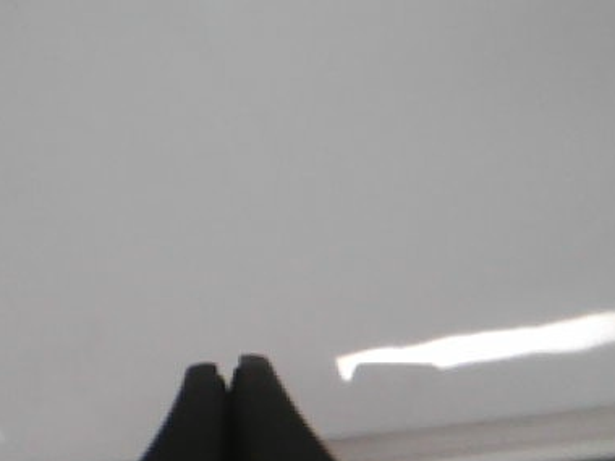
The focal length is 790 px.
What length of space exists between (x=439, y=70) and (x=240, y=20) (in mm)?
86

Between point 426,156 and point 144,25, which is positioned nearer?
point 426,156

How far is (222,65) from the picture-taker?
334mm

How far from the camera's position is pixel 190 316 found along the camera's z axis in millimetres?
322

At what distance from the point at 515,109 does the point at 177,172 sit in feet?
0.451

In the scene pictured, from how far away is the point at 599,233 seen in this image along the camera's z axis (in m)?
0.306

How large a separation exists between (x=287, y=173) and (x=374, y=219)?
0.040 metres

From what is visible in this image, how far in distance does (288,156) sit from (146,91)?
0.230 feet

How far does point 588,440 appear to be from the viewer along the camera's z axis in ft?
0.969

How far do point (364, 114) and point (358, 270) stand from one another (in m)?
0.064

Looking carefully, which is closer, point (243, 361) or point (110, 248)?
point (243, 361)

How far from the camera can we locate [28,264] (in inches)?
13.15

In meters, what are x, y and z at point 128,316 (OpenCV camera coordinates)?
(-0.074, 0.036, 0.325)

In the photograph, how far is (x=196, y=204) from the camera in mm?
328

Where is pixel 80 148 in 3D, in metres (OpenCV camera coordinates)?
(-0.099, -0.036, 0.338)

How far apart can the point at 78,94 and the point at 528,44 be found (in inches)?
7.42

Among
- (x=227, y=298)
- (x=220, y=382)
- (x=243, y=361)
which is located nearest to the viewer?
(x=220, y=382)

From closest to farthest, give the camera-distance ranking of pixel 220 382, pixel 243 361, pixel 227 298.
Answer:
pixel 220 382, pixel 243 361, pixel 227 298

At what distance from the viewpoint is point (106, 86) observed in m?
0.340

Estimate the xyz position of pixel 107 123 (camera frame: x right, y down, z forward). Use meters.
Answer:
(-0.087, -0.047, 0.338)

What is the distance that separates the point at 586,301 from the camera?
0.304 meters

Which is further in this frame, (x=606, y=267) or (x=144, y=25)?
(x=144, y=25)

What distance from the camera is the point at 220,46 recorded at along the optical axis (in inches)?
13.18
